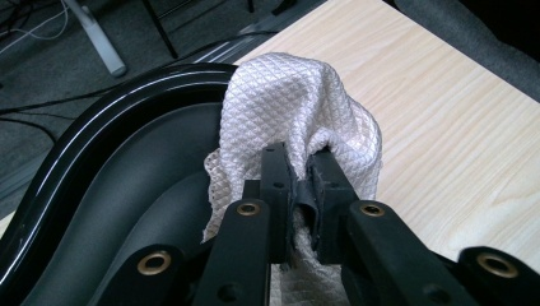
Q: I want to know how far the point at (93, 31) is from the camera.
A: About 50.6 in
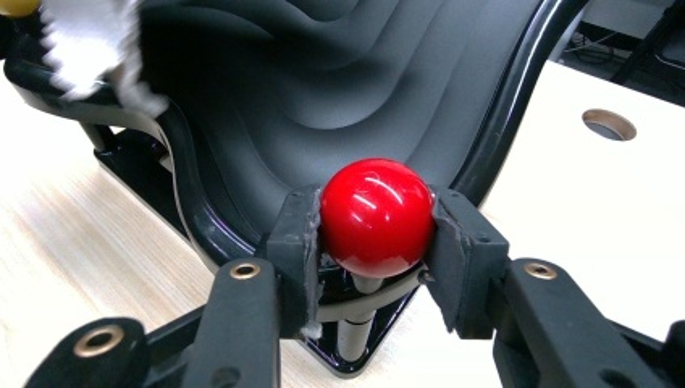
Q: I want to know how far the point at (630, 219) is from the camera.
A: About 10.9 in
